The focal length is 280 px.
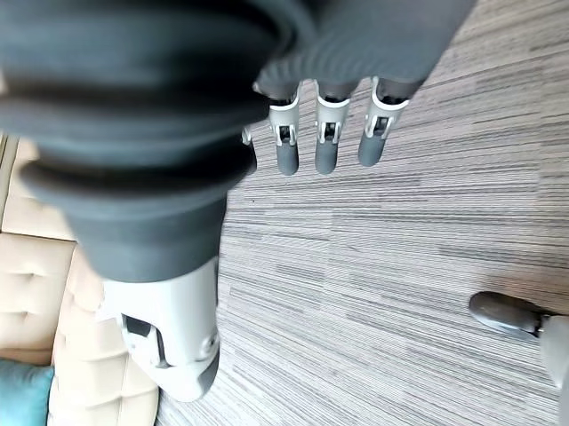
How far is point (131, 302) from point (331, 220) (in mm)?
827

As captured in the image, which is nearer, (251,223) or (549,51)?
(549,51)

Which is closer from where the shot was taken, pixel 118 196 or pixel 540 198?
pixel 118 196

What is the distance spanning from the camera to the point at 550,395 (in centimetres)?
48.4

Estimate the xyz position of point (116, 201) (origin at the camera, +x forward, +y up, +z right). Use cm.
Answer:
(5.2, 0.5, -2.9)

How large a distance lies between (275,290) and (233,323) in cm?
25.9

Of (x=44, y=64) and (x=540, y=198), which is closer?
(x=44, y=64)

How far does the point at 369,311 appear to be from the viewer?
738mm

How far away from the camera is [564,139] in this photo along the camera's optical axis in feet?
1.73

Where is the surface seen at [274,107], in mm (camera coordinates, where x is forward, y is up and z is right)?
(120, 52, 1)

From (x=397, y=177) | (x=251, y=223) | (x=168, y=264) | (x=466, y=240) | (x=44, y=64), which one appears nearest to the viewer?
(x=44, y=64)

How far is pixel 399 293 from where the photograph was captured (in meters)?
0.69

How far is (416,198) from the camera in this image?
27.50 inches

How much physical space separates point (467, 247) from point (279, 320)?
23.06 inches

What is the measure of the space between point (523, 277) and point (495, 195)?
0.17 m

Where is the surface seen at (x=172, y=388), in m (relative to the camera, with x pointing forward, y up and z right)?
(0.107, -0.061, -0.037)

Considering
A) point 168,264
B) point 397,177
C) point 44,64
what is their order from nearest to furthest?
point 44,64, point 168,264, point 397,177

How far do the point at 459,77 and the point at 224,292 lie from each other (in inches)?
40.83

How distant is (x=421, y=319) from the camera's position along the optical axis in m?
0.65

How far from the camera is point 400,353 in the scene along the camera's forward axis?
2.199 ft

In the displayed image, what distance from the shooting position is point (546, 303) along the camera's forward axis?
509 mm

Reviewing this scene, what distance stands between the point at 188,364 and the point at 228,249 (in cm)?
112.8

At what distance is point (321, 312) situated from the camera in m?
0.84
